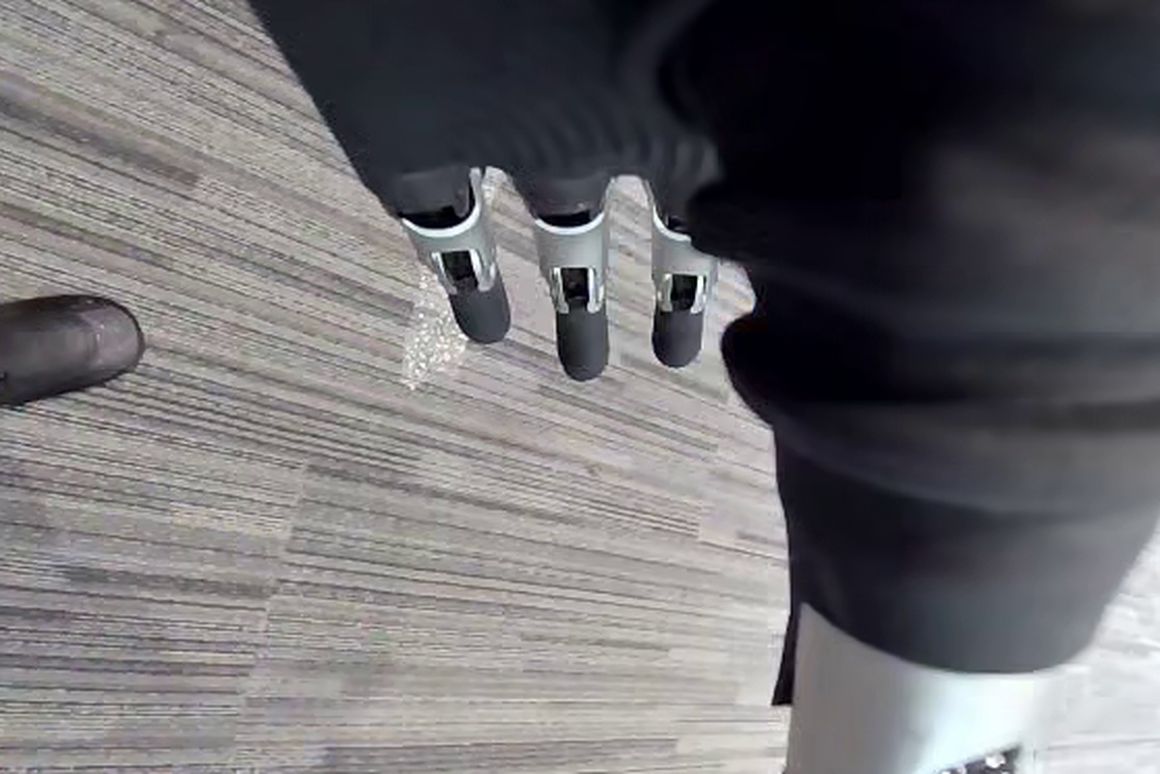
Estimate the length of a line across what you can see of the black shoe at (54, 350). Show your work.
Physical size ≈ 6.7 cm
Edge pixels: (47, 297), (61, 393)
Size in pixels = √((61 − 47)² + (393 − 297)²) = 97 px
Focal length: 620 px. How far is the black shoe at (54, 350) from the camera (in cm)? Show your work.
Distance from the camera = focal length × physical size ÷ size in pixels = 620 × 6.7 ÷ 97 = 42.8 cm
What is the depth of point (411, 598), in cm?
60.3
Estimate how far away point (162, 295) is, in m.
0.466
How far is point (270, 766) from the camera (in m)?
0.542
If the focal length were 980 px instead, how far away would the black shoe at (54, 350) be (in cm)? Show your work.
Distance from the camera = focal length × physical size ÷ size in pixels = 980 × 6.7 ÷ 97 = 67.7 cm
